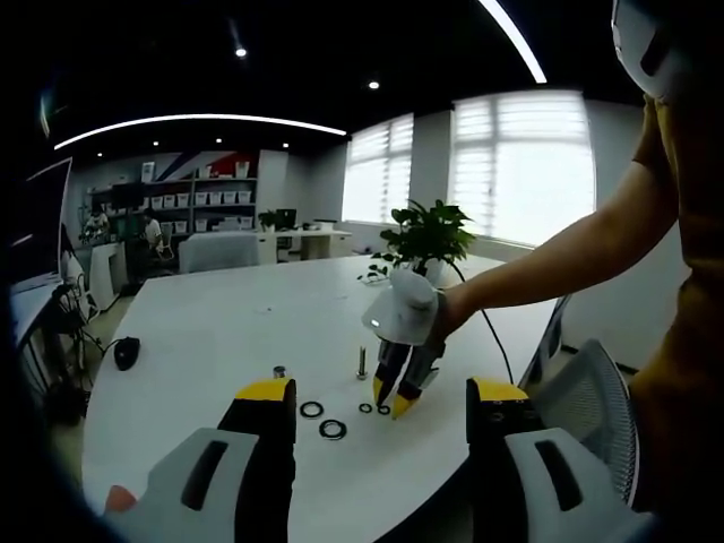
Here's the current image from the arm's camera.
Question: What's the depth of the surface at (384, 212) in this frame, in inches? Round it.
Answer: About 150 inches

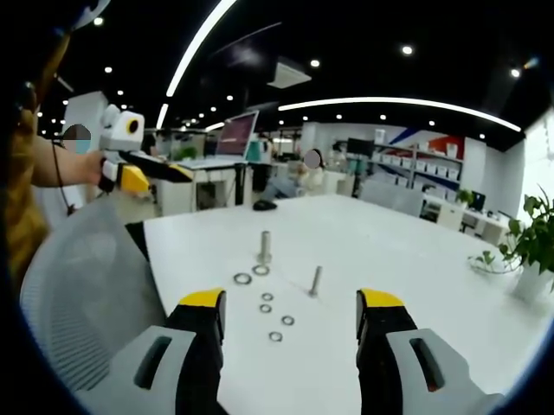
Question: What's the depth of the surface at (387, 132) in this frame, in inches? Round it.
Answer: About 175 inches

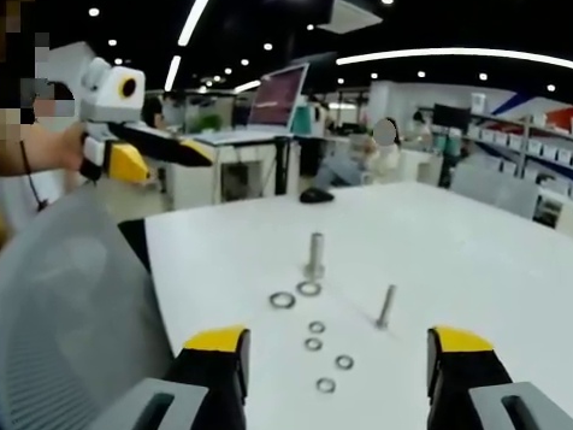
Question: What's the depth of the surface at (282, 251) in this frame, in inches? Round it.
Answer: About 18 inches

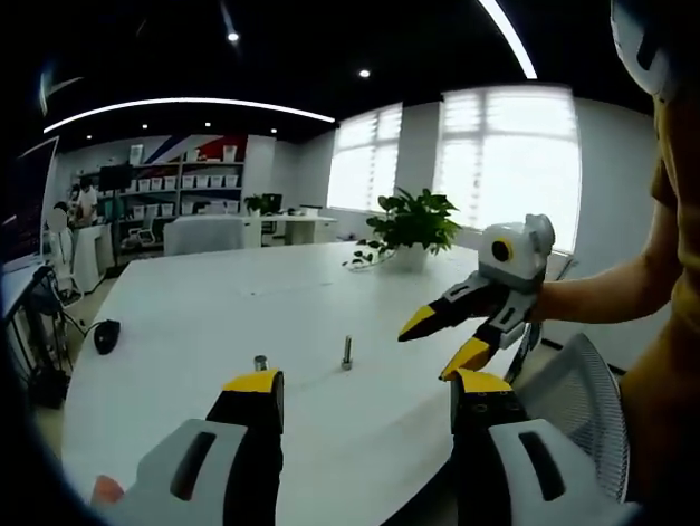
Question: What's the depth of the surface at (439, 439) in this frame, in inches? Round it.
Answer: About 9 inches

